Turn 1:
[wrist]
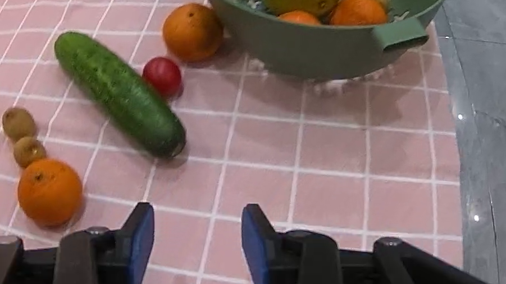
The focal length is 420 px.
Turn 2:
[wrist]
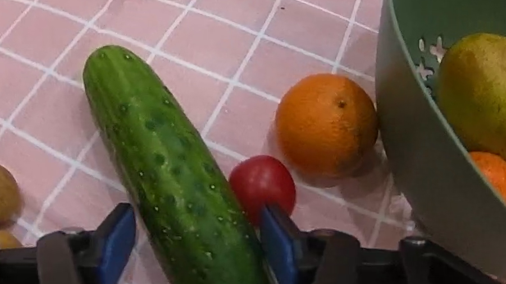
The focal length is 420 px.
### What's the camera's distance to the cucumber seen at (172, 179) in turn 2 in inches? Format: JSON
{"estimate_in": 6}

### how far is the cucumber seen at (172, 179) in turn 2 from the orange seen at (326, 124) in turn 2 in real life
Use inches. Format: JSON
{"estimate_in": 3}

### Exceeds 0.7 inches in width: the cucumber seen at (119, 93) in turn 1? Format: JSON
{"estimate": true}

